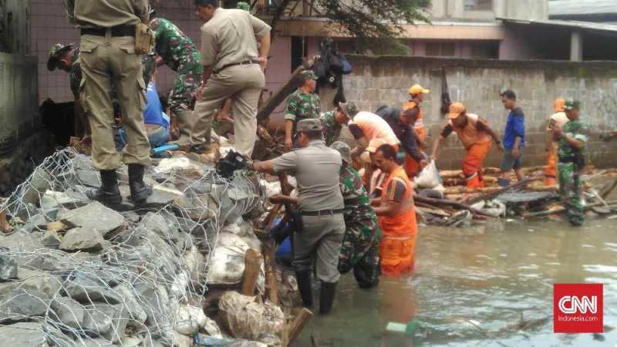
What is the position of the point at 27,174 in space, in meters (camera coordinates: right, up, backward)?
(-2.91, -0.01, -8.02)

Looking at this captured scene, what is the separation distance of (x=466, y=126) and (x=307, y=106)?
3409 mm

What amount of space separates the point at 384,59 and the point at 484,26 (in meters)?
8.15

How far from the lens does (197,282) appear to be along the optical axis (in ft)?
16.1

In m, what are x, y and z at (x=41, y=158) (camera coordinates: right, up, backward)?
(-3.09, 0.17, -8.94)

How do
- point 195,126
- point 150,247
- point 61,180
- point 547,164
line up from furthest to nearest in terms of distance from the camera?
point 547,164, point 195,126, point 61,180, point 150,247

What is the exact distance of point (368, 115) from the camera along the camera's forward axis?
29.5 ft

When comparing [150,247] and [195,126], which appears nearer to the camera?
[150,247]

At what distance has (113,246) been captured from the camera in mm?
4414

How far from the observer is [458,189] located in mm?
11945

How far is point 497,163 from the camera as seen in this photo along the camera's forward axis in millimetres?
14844

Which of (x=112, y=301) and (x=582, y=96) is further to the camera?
(x=582, y=96)

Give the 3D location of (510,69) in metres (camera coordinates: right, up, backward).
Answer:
(3.86, 2.00, -14.82)

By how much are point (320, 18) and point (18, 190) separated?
11.1 m

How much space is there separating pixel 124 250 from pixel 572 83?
13036 mm

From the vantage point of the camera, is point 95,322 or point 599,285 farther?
point 599,285

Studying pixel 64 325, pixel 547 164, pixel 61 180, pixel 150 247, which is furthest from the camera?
pixel 547 164

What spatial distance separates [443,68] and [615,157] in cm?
469

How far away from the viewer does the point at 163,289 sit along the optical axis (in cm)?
425

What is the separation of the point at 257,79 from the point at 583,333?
3.51 metres

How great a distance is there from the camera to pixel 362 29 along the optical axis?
15531 mm

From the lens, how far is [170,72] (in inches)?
517

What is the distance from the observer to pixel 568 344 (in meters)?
6.03
